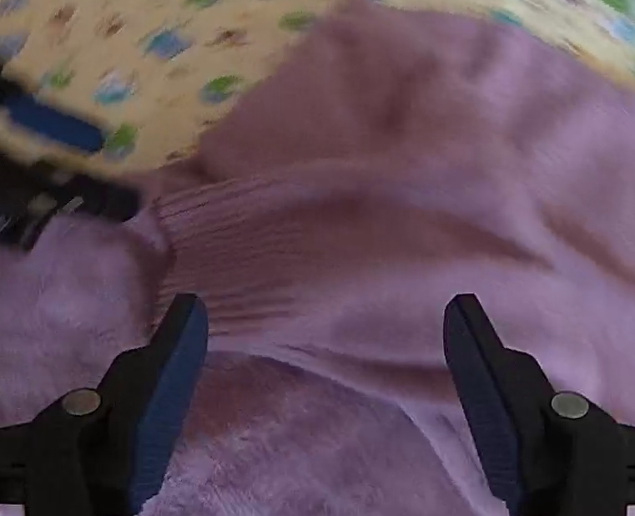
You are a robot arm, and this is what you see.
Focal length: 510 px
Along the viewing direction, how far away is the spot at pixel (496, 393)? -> Roughly 8.3cm
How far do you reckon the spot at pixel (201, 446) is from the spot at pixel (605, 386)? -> Roughly 15.6cm
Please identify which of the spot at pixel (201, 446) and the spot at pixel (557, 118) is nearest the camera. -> The spot at pixel (201, 446)
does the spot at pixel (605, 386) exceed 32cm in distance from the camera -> Nope
